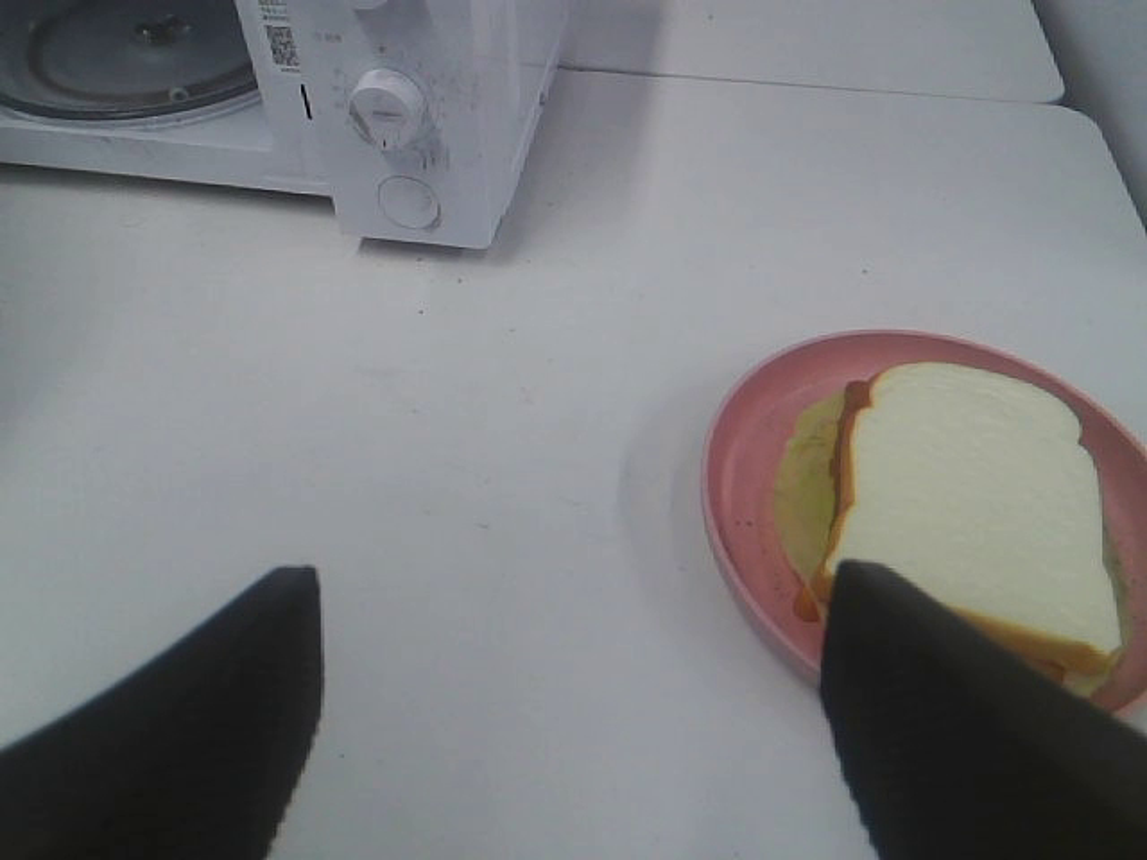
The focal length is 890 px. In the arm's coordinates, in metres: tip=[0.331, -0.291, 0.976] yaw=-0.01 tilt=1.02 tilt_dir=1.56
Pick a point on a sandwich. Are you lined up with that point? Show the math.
Sandwich: pixel (966, 502)
Where the gripper would land, going straight down: below the image
Offset right in the image ~ 0.165 m
Offset up in the image ~ 0.136 m
Image right, in the arm's axes = (cos(yaw), sin(yaw)) = (cos(-0.01), sin(-0.01)) = (1.000, -0.010)
Image up, in the arm's axes = (-sin(yaw), cos(yaw)) = (0.010, 1.000)
Move = offset right * image right + offset up * image up = 0.165 * (1.000, -0.010) + 0.136 * (0.010, 1.000) = (0.166, 0.134) m
New position = tip + move = (0.331, -0.291) + (0.166, 0.134) = (0.497, -0.157) m
Length of the move = sqrt(0.166**2 + 0.134**2) = 0.213 m
Lined up (within 0.02 m)? 0.213 >= 0.02, so no
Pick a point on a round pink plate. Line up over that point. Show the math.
Round pink plate: pixel (744, 464)
Where the gripper would land, going straight down: below the image
Offset right in the image ~ 0.089 m
Offset up in the image ~ 0.183 m
Image right, in the arm's axes = (cos(yaw), sin(yaw)) = (cos(-0.01), sin(-0.01)) = (1.000, -0.010)
Image up, in the arm's axes = (-sin(yaw), cos(yaw)) = (0.010, 1.000)
Move = offset right * image right + offset up * image up = 0.089 * (1.000, -0.010) + 0.183 * (0.010, 1.000) = (0.091, 0.182) m
New position = tip + move = (0.331, -0.291) + (0.091, 0.182) = (0.422, -0.109) m
Length of the move = sqrt(0.091**2 + 0.182**2) = 0.203 m
Already lined up (within 0.02 m)? 0.203 >= 0.02, so no
